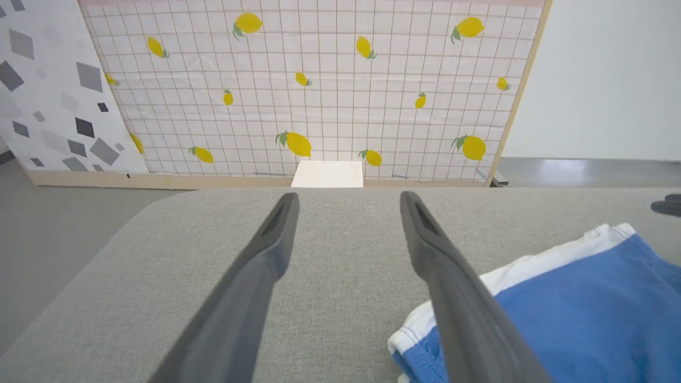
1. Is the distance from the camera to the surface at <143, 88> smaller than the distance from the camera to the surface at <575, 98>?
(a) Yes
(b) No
a
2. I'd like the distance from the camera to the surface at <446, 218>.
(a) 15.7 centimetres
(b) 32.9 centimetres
b
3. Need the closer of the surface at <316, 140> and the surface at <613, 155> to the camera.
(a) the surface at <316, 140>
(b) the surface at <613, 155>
a
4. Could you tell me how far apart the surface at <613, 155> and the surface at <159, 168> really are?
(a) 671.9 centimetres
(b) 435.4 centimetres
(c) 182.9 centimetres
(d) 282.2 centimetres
c
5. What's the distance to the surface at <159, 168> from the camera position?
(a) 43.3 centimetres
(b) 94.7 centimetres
b
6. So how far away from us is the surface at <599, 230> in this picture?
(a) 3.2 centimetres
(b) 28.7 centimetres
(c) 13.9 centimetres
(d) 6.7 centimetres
b
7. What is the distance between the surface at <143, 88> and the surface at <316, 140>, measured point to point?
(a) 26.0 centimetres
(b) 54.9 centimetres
b
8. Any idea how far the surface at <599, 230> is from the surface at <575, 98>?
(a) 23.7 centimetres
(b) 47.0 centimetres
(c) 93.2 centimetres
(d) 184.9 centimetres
c
